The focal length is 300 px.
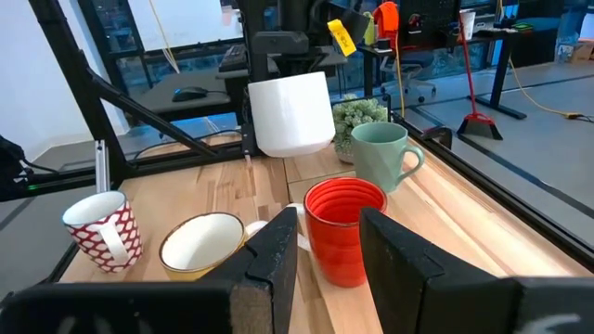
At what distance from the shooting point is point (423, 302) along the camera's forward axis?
62mm

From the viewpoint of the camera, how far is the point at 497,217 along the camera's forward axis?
48.6cm

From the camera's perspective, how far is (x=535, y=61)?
3.80 meters

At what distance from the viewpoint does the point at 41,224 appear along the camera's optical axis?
212.1 cm

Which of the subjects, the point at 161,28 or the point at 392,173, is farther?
the point at 161,28

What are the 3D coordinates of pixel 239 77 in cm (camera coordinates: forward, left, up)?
(99.9, 20.7, 30.0)

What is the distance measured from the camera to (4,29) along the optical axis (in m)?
2.64

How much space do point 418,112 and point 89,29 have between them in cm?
348.6

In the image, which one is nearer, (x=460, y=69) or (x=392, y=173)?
(x=392, y=173)

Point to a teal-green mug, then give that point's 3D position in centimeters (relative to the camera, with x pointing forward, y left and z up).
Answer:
(385, 152), at (44.8, -12.3, 2.3)

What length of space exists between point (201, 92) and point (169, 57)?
2.41m

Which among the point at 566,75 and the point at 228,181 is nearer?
the point at 228,181

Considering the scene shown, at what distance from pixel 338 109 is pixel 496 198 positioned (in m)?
0.34

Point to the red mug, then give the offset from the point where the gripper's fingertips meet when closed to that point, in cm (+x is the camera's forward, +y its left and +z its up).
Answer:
(345, 227), offset (17.5, -3.0, -3.8)

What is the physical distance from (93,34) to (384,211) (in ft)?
12.34

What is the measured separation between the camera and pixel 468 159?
2367 mm

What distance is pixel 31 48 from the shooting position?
2760mm

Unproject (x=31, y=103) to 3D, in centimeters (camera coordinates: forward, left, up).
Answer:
(291.5, 265.2, 63.0)

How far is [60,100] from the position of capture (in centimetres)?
301.1
